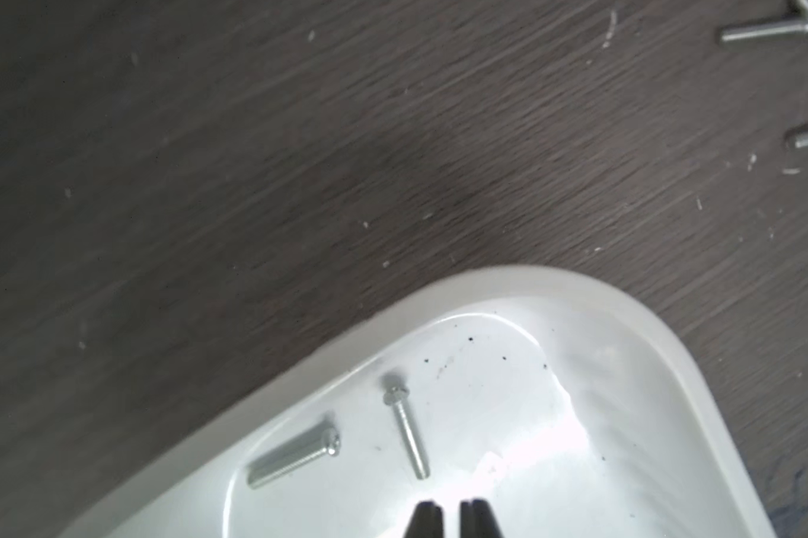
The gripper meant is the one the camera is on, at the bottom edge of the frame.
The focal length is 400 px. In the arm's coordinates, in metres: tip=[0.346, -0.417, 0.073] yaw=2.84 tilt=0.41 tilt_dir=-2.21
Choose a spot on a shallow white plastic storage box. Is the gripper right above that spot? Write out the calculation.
Shallow white plastic storage box: pixel (567, 418)
Spot straight below the gripper: (422, 435)
Offset right in the picture ~ 0.054 m
Offset up in the picture ~ 0.003 m
Picture right, in the arm's axes = (cos(yaw), sin(yaw)) = (cos(2.84), sin(2.84)) = (-0.955, 0.297)
Picture up, in the arm's axes = (-sin(yaw), cos(yaw)) = (-0.297, -0.955)
Move = offset right * picture right + offset up * picture up = 0.054 * (-0.955, 0.297) + 0.003 * (-0.297, -0.955) = (-0.052, 0.013) m
Target = tip + move = (0.346, -0.417) + (-0.052, 0.013) = (0.294, -0.404) m
Length of the move = sqrt((-0.052)**2 + 0.013**2) = 0.054 m
Lined up (within 0.02 m)? 0.054 >= 0.02, so no
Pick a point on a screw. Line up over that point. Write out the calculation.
Screw: pixel (396, 393)
Spot straight below the gripper: (422, 435)
Offset right in the picture ~ -0.009 m
Offset up in the picture ~ 0.016 m
Picture right, in the arm's axes = (cos(yaw), sin(yaw)) = (cos(2.84), sin(2.84)) = (-0.955, 0.297)
Picture up, in the arm's axes = (-sin(yaw), cos(yaw)) = (-0.297, -0.955)
Move = offset right * picture right + offset up * picture up = -0.009 * (-0.955, 0.297) + 0.016 * (-0.297, -0.955) = (0.004, -0.018) m
Target = tip + move = (0.346, -0.417) + (0.004, -0.018) = (0.350, -0.435) m
Length of the move = sqrt(0.004**2 + (-0.018)**2) = 0.018 m
Already lined up (within 0.02 m)? 0.018 < 0.02, so yes
